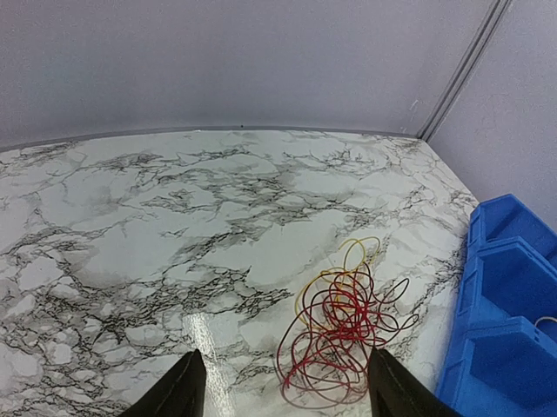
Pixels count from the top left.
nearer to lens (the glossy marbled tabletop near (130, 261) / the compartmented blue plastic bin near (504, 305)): The glossy marbled tabletop.
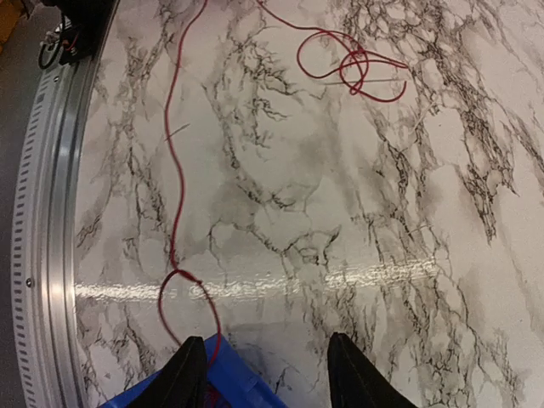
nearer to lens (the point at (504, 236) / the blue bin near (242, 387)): The blue bin near (242, 387).
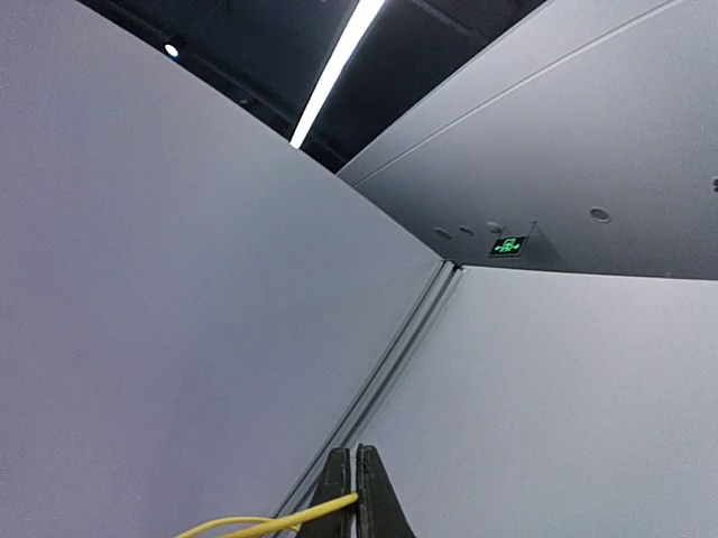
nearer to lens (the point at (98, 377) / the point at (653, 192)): The point at (98, 377).
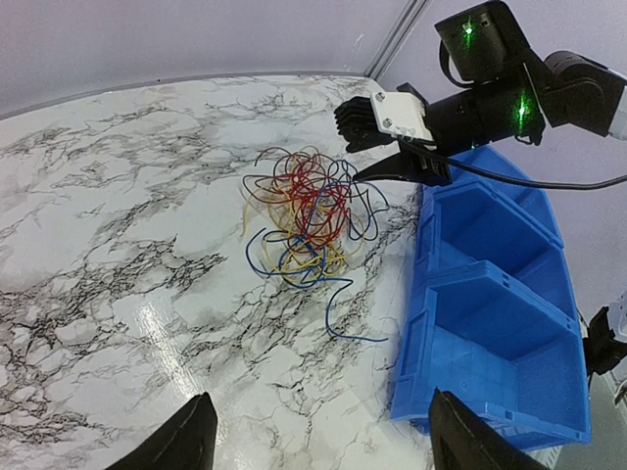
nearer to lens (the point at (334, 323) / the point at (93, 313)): The point at (93, 313).
